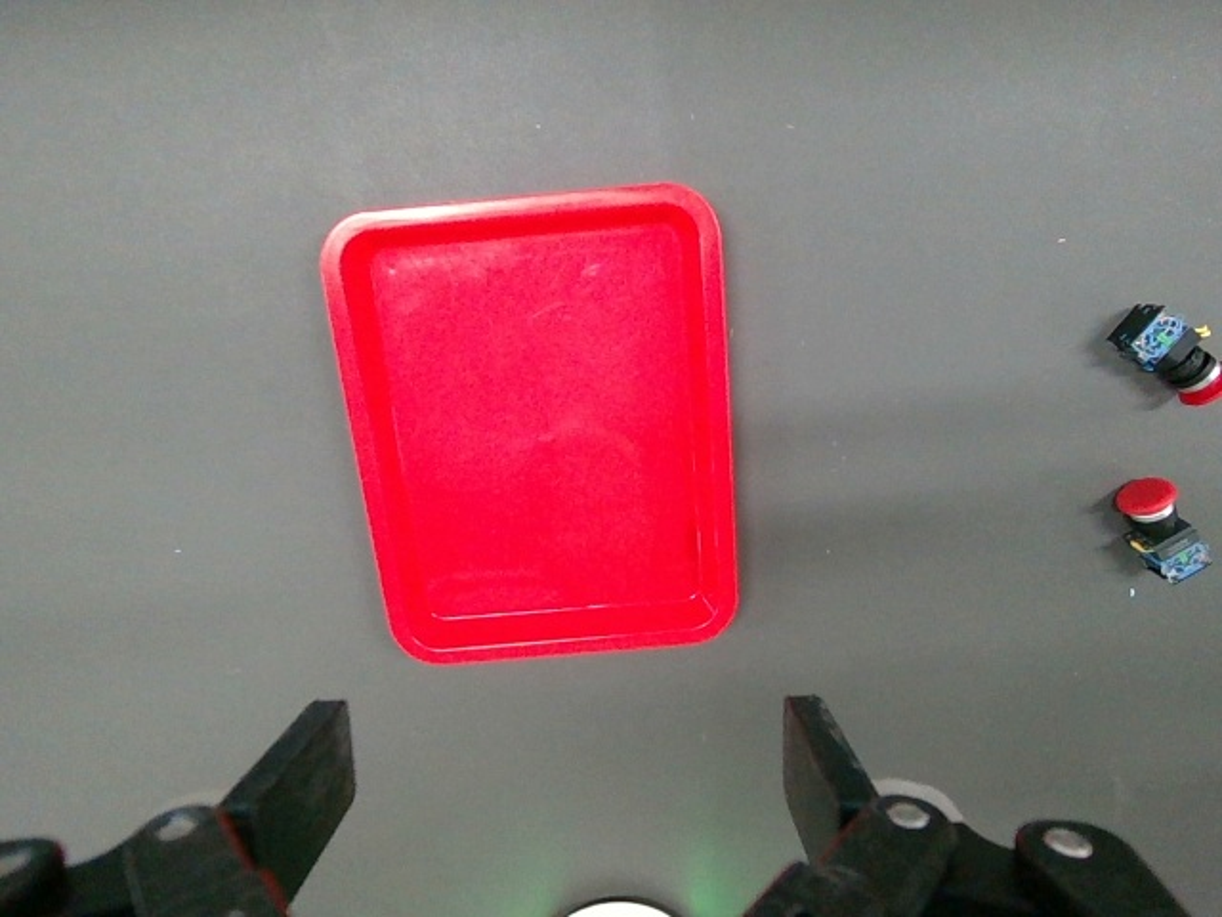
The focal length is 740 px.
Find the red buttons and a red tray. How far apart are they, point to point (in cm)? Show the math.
Red buttons: at (1154, 526), depth ~ 55.0 cm
Red tray: at (535, 419), depth ~ 54.6 cm
Gap across the image ~ 47.0 cm
Depth gap = 55.0 - 54.6 = 0.4 cm
Straight-line distance = sqrt(gap across the image**2 + depth gap**2) = sqrt(47.0**2 + 0.4**2) = 47.0 cm
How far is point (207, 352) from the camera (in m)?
0.530
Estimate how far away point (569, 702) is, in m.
0.615
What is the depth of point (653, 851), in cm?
66.0
